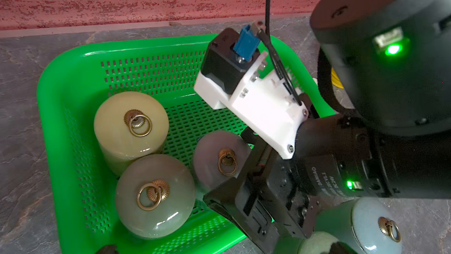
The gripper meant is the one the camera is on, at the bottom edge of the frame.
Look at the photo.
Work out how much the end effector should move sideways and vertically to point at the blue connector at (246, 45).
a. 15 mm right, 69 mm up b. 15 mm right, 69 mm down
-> a
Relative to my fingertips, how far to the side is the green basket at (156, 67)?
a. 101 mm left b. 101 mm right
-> a
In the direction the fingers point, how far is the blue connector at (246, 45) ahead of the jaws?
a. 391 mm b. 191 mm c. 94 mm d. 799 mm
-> c
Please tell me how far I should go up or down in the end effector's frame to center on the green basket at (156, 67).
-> 18 mm up
